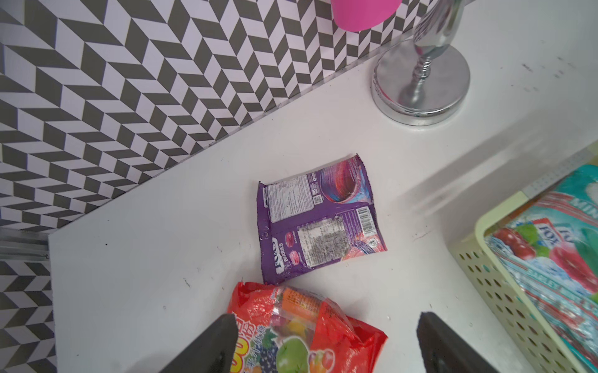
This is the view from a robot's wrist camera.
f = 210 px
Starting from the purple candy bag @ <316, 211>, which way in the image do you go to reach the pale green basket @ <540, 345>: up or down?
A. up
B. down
B. down
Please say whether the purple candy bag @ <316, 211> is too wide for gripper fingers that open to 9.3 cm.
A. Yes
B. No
A. Yes
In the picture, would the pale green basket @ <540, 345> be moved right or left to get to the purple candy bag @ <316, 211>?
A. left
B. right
A. left
